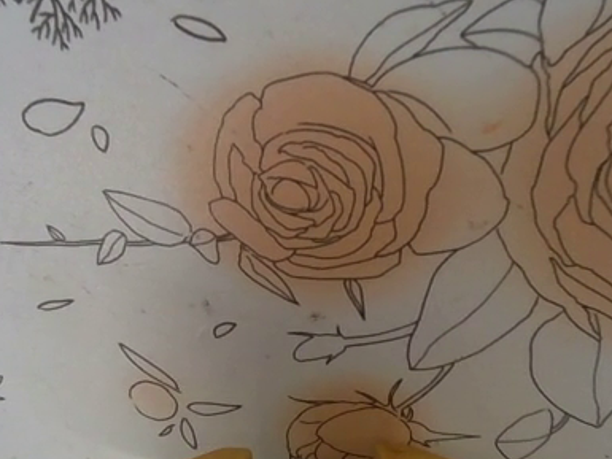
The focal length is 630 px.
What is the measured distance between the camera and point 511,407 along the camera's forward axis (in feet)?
0.27

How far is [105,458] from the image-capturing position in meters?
0.10

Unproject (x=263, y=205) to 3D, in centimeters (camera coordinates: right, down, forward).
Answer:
(-0.5, -0.3, 7.7)

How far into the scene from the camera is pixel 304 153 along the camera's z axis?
2.87 inches

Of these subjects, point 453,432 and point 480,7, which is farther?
point 453,432

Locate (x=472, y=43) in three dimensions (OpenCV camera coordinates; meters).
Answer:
(0.017, -0.019, 0.064)

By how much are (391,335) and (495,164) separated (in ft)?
0.09

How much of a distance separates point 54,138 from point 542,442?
2.96 inches

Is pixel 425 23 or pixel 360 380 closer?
pixel 425 23

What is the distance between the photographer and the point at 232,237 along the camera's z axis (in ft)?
0.26

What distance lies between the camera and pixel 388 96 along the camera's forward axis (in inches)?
2.69

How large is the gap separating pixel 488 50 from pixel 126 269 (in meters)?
0.05

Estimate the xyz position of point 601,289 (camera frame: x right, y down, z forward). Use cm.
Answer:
(3.5, 0.7, 7.3)

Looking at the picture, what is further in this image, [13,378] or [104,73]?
[13,378]

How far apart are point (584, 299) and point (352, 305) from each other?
0.092 feet

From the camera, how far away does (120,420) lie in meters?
0.10

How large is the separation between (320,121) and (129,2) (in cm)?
2.5

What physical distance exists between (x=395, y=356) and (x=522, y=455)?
0.02 m

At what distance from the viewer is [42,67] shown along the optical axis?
0.07m

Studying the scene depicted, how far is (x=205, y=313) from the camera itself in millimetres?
85

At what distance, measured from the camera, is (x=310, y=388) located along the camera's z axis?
0.09 metres
